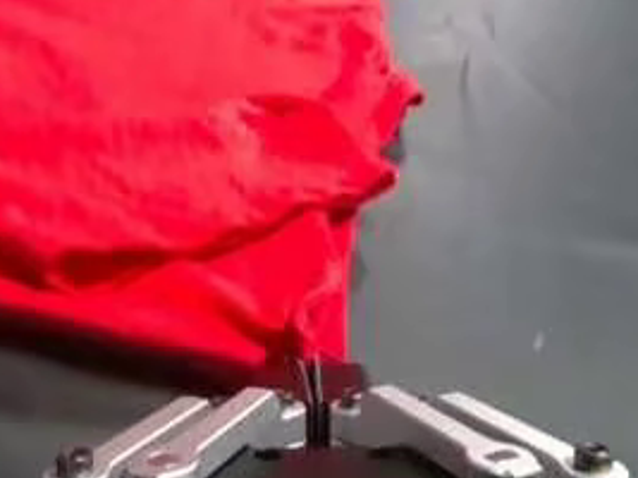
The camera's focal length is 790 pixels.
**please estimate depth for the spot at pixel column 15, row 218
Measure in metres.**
Estimated at 0.260 metres.

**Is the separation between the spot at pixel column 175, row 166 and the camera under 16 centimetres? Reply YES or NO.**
NO

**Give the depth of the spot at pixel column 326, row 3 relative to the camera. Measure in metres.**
That's 0.454 metres.

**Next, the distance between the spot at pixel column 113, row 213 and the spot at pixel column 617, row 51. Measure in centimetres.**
Best guess: 36.4 centimetres.

